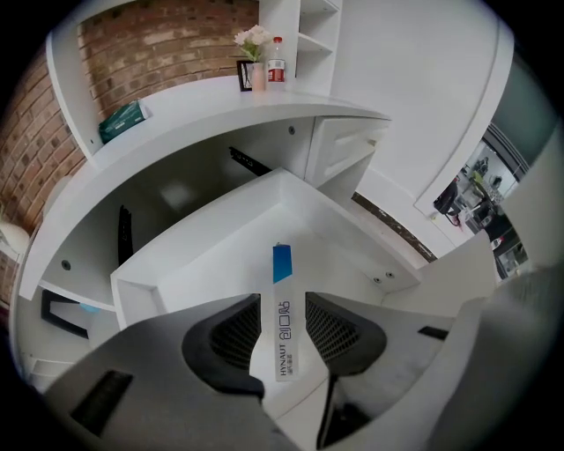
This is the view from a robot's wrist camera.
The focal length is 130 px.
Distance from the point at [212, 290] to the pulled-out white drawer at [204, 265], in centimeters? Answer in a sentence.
The distance from the pulled-out white drawer at [204, 265] to the point at [212, 290] is 4.6cm.
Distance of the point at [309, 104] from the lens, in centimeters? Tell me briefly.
The point at [309, 104] appears at a camera distance of 11.9cm.
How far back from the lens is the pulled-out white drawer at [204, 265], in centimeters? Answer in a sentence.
The range from the camera to the pulled-out white drawer at [204, 265] is 20.4cm.
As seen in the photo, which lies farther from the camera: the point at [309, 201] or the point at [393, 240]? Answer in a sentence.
Between the point at [309, 201] and the point at [393, 240], the greater distance from the camera belongs to the point at [393, 240].
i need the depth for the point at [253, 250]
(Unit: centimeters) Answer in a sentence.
From the viewpoint of this photo, the point at [253, 250] is 22.3cm away.
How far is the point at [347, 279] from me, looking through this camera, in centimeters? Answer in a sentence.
The distance between the lens and the point at [347, 279] is 19.7cm.
